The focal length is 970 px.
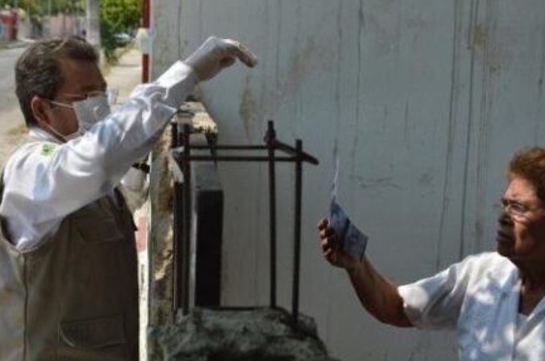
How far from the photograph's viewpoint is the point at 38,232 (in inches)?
87.2

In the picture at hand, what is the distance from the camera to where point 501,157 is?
11.7 ft

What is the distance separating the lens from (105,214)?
2.37 m

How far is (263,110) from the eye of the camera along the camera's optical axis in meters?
3.47

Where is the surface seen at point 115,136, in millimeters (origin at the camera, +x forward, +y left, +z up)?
(2091, 340, 95)

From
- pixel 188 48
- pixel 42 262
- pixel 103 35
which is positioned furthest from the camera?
pixel 103 35

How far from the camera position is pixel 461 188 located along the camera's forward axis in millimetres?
3582

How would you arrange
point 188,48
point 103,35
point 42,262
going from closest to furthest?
point 42,262, point 188,48, point 103,35

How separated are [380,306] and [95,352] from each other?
2.46 feet

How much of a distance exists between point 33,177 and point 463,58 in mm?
1858

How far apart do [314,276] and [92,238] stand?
4.57 ft

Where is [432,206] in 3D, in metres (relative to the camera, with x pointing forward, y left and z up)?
(3.59, -0.58, -0.10)

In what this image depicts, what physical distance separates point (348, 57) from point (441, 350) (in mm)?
1165

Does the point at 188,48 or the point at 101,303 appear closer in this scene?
the point at 101,303

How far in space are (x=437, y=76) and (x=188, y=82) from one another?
1.48 metres

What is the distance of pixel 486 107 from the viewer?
353 cm

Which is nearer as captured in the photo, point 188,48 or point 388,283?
point 388,283

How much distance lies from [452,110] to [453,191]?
301 millimetres

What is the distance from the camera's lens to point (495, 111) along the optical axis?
353 centimetres

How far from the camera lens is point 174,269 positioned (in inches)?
114

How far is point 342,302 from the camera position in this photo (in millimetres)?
3607

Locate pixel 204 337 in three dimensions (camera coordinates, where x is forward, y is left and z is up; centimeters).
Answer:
(210, 15, -34)

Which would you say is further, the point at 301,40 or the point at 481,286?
the point at 301,40
